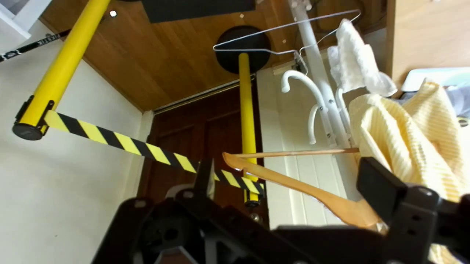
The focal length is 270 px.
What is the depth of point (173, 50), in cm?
166.7
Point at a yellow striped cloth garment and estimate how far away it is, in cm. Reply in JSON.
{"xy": [405, 135], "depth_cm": 48.8}
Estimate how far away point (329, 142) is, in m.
0.601
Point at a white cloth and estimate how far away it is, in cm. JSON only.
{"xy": [356, 73], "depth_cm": 65.6}
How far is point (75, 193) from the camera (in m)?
1.391
